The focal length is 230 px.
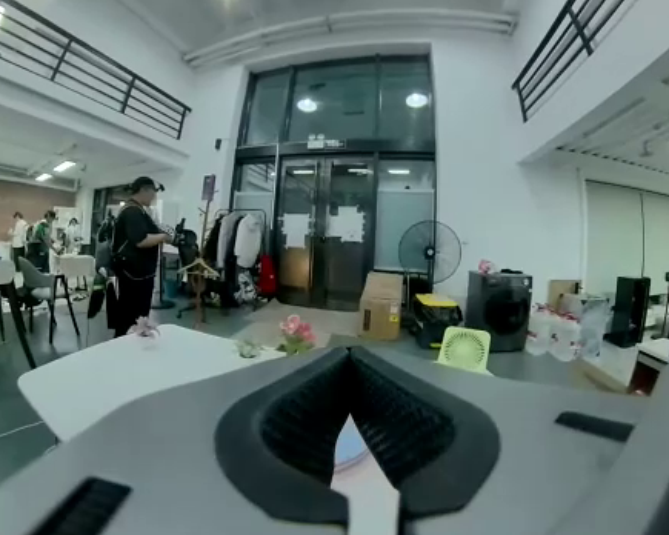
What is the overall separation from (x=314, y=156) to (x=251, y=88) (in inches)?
97.13

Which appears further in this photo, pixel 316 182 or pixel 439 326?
pixel 316 182

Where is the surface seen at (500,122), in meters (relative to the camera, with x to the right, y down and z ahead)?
(2.709, -2.292, 2.810)

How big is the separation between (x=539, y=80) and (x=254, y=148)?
5.04 m

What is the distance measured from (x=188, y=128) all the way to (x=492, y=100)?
6107mm

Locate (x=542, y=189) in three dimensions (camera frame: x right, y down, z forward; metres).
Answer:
(3.312, -1.135, 2.796)

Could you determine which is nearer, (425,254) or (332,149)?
(425,254)

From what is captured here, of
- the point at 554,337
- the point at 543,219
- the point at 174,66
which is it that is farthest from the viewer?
the point at 174,66

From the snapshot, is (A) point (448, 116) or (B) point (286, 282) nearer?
(A) point (448, 116)

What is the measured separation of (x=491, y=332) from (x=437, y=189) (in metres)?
2.17

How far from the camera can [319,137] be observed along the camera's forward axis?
3.73 metres

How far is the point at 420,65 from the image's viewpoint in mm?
3278

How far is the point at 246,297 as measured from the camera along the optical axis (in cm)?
382.8

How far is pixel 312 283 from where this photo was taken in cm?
414.8

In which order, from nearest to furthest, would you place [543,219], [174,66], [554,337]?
1. [554,337]
2. [543,219]
3. [174,66]

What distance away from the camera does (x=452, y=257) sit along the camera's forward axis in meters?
3.25

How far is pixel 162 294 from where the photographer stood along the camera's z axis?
136.29 inches

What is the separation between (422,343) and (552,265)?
8.433 ft

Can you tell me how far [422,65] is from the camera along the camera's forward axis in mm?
3271

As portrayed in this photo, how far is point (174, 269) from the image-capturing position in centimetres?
426.6

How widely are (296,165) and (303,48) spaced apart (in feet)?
8.09

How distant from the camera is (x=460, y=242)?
323.4 cm

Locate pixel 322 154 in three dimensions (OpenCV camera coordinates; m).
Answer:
(-0.236, -2.003, 3.841)
